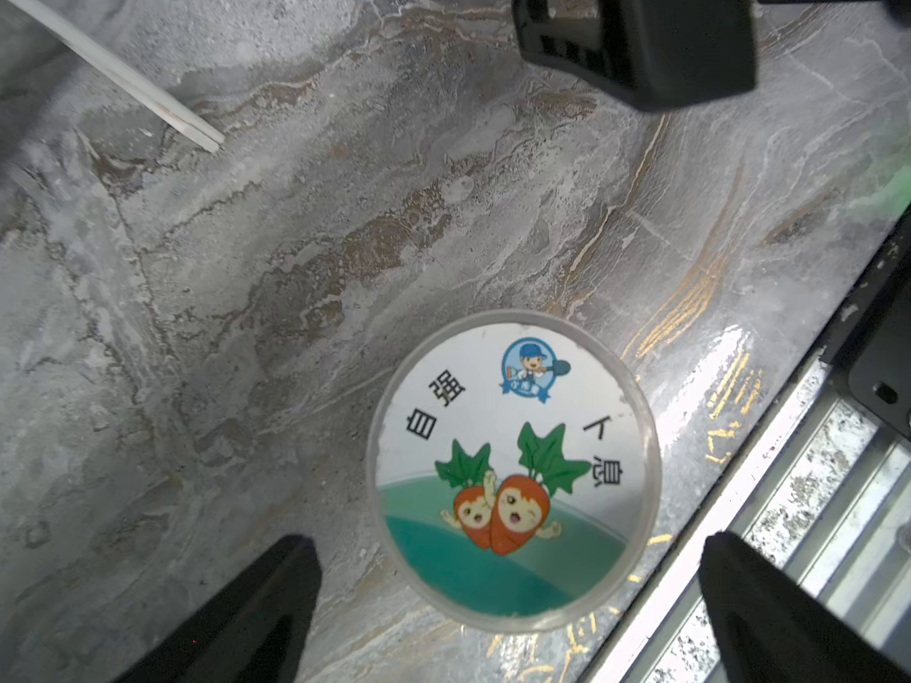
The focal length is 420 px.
Question: How far apart are the marble table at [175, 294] and the seed container at [512, 471] in real space, point to point? (Unit: cm)
Answer: Around 20.6 cm.

Question: Tell me the width of the seed container in the real world. (Unit: cm)
Answer: Around 8.2 cm.

Question: Which is farther from the spot the photo was taken from, the seed container or the marble table?
Answer: The marble table.

